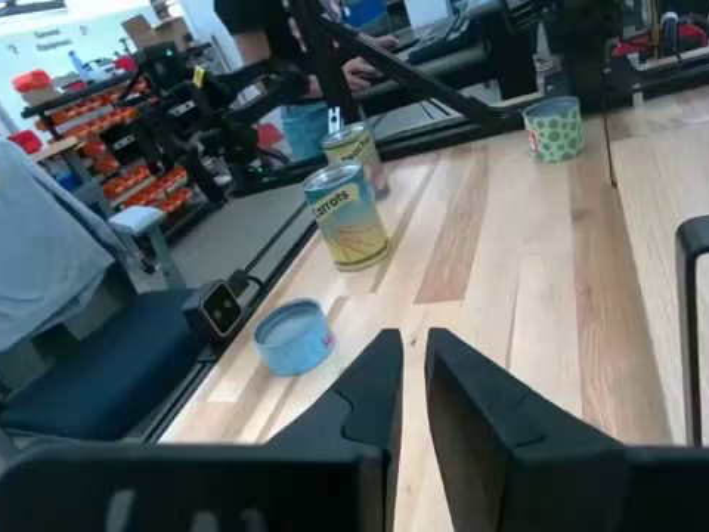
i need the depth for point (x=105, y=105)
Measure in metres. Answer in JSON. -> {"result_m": 2.820}
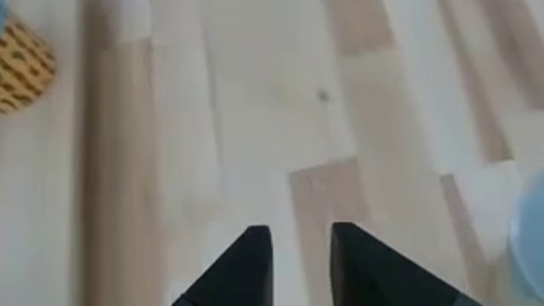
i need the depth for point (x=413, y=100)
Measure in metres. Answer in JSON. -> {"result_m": 0.368}
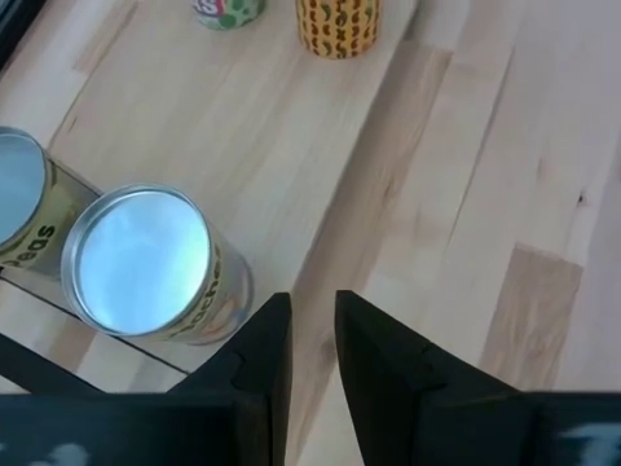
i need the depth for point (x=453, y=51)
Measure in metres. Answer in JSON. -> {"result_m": 0.364}
